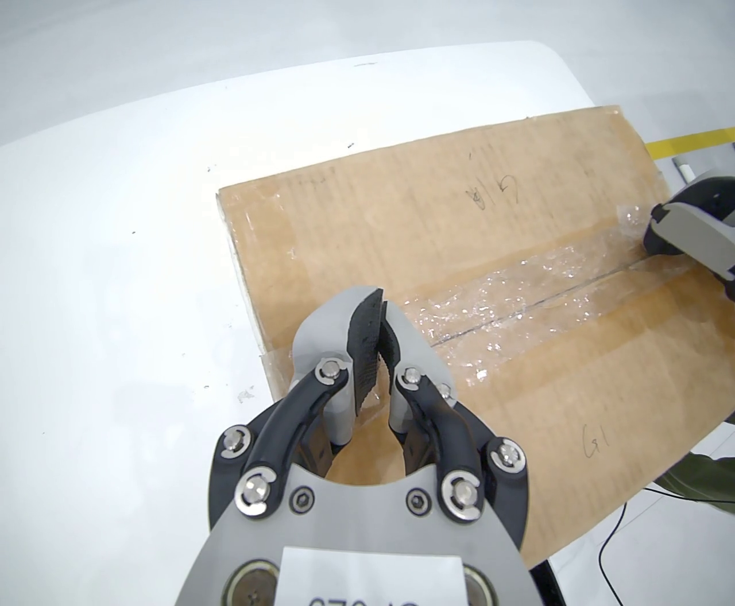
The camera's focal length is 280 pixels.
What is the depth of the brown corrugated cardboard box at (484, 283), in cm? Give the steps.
True size ~ 24.1 cm
Edge pixels: (442, 135), (560, 547)
Size in pixels = sqrt((560 - 442)**2 + (547 - 135)**2) = 429 px
Depth = focal length * true size / size in pixels = 280 * 24.1 / 429 = 15.7 cm
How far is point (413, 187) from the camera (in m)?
0.160
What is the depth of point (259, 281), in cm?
13.8
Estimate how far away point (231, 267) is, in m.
0.301
